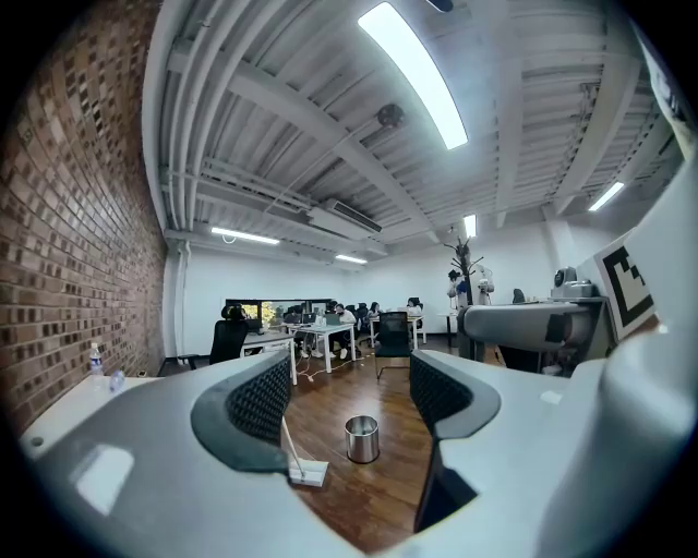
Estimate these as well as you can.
closer to camera: the surface at (396, 183) or the surface at (200, 259)?
=> the surface at (396, 183)
closer to camera: the surface at (490, 182) or the surface at (275, 246)?
=> the surface at (490, 182)
closer to camera: the surface at (390, 138) or the surface at (304, 227)?
=> the surface at (390, 138)
How far does the camera sit from the surface at (352, 126)?
=> 1.40 m
what's the real distance the surface at (304, 227) to the surface at (396, 183)
=> 1.79 m
How far apart are the surface at (490, 182) and the surface at (390, 138) in real space, point to point?
=> 2.00 m
